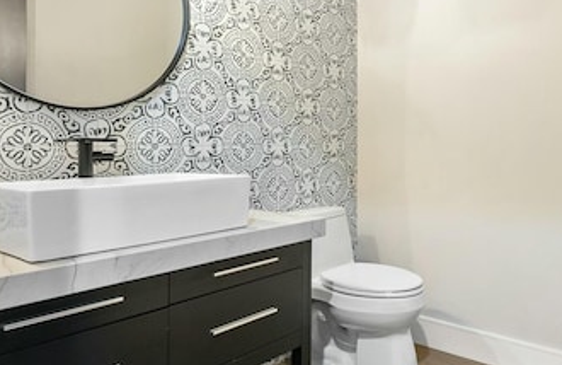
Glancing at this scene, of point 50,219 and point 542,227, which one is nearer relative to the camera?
point 50,219

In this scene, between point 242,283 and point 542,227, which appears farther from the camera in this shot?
point 542,227

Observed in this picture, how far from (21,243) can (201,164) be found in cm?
89

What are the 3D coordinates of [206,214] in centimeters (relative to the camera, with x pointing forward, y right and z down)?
(159, -21, 9)

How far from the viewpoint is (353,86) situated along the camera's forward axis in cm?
283

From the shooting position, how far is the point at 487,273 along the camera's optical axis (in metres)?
2.38

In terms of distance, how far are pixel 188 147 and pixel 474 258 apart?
1.48 metres

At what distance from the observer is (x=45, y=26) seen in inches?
69.0

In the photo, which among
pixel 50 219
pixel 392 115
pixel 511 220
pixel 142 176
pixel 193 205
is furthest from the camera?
pixel 392 115

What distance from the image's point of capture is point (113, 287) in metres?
1.37

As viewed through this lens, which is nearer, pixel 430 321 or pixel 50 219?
pixel 50 219

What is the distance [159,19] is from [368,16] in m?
1.30

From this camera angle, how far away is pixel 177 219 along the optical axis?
4.97 ft

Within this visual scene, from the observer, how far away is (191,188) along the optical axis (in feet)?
5.04

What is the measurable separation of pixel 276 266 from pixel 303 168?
35.4 inches

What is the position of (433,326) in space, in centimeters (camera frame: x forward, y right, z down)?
(260, 82, 76)

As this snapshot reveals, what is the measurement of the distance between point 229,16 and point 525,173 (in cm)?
154

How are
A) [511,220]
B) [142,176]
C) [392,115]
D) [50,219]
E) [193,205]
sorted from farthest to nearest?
[392,115]
[511,220]
[142,176]
[193,205]
[50,219]

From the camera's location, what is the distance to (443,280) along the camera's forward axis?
2.56 m

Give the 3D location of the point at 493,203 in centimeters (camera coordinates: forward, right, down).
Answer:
(232, 105, 11)

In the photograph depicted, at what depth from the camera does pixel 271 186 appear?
2414 mm

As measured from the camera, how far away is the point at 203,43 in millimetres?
2104

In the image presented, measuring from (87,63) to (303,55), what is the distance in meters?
1.07
